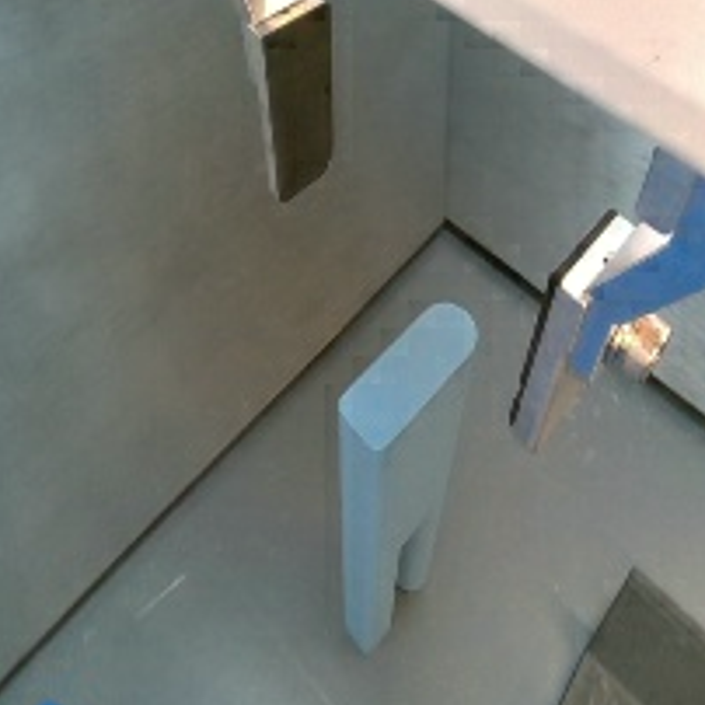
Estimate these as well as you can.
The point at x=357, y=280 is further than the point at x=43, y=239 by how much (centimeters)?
10.2
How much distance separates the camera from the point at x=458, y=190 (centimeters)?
42.1
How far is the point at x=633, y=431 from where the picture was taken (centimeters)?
34.2
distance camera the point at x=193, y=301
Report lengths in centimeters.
31.8
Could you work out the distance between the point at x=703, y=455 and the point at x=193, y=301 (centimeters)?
32.0
